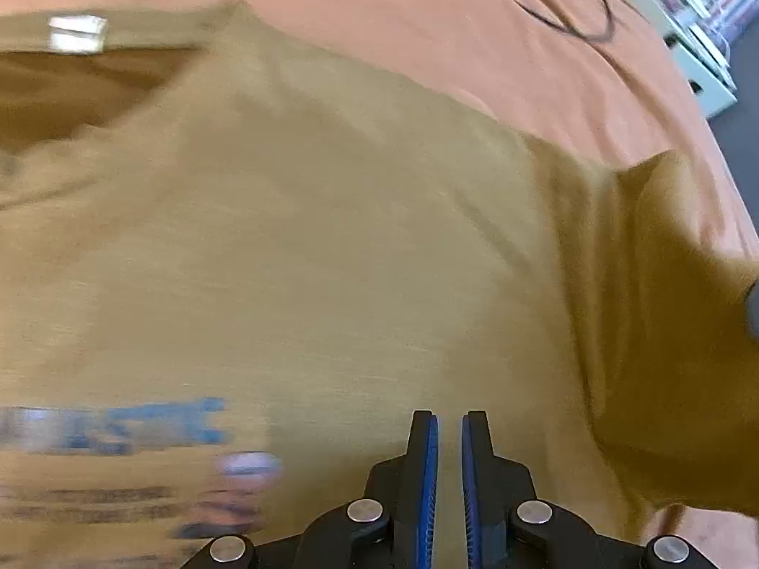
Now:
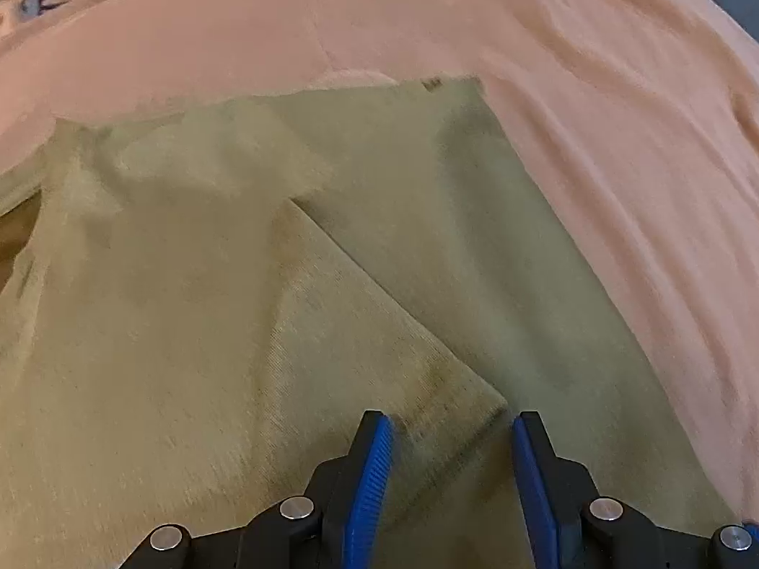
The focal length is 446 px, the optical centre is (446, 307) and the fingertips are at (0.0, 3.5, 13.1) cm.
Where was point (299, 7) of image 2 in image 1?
[446, 21]
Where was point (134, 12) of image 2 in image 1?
out of view
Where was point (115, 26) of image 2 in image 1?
out of view
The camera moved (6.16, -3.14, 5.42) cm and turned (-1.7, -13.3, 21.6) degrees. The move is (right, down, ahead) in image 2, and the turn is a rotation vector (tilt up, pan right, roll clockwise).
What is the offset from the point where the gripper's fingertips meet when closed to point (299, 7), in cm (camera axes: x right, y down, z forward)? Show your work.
In image 1: (446, 21)
Lens distortion: too large to triangulate
Estimated depth ≈ 17.6 cm
Right of the camera ≈ -7.3 cm
Down from the camera ≈ -14.9 cm
From the fingertips = (right, down, depth) - fingertips = (-7.3, -14.9, 17.6) - (0.0, 3.5, 13.1) = (-7.3, -18.4, 4.5) cm
Between the fingers? no
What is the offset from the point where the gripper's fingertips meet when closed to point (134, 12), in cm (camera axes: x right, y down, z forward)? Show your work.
In image 1: out of view, so can't triangulate
Estimated depth ≈ 16.1 cm
Right of the camera ≈ -17.5 cm
Down from the camera ≈ -16.5 cm
From the fingertips = (right, down, depth) - fingertips = (-17.5, -16.5, 16.1) - (0.0, 3.5, 13.1) = (-17.5, -20.0, 3.0) cm
Between the fingers? no
